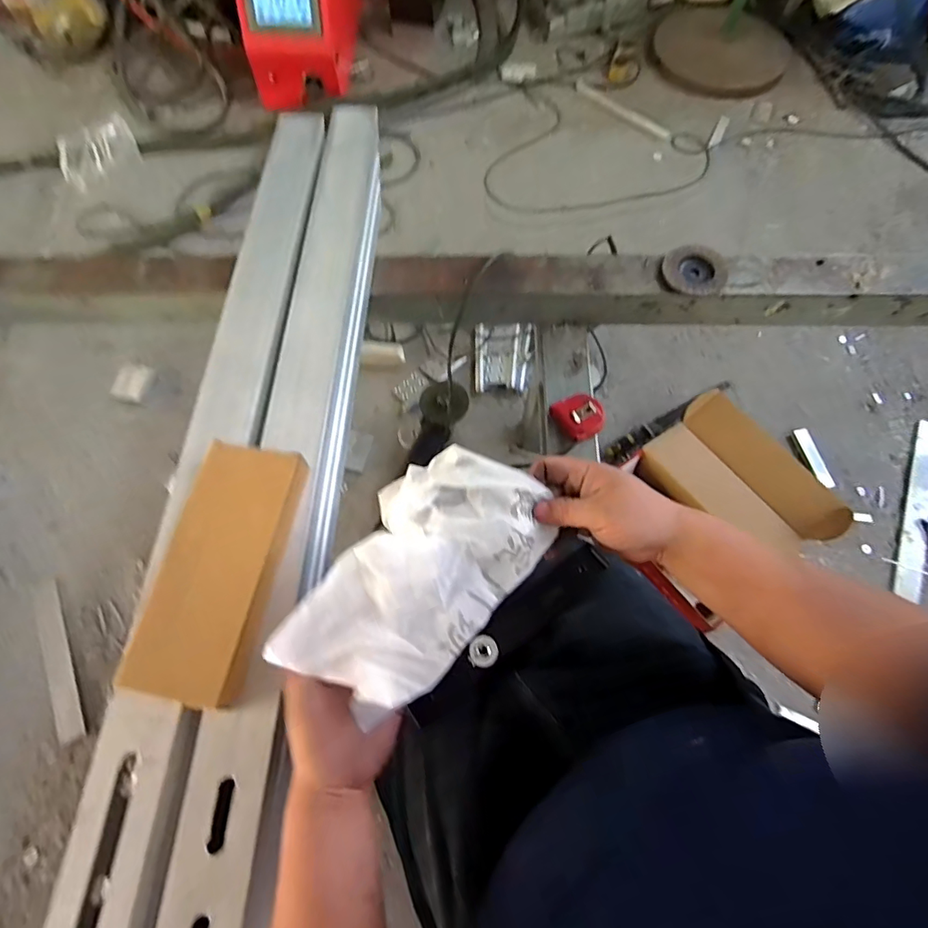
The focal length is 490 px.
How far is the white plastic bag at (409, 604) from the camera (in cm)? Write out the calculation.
Edge pixels: (536, 479), (354, 717)
True size ≈ 24.1 cm
Size in the image = √((536 − 354)² + (717 − 479)²) = 300 px
Distance = focal length × true size ÷ size in the image = 490 × 24.1 ÷ 300 = 39.4 cm
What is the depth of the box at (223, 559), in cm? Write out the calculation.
Edge pixels: (254, 448), (172, 701)
True size ≈ 26.6 cm
Size in the image = √((254 − 172)² + (701 − 448)²) = 266 px
Distance = focal length × true size ÷ size in the image = 490 × 26.6 ÷ 266 = 49.0 cm
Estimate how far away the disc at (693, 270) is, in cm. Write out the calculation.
Edge pixels: (658, 270), (727, 270)
True size ≈ 10.5 cm
Size in the image = 727 − 658 = 69 px
Distance = focal length × true size ÷ size in the image = 490 × 10.5 ÷ 69 = 74.6 cm
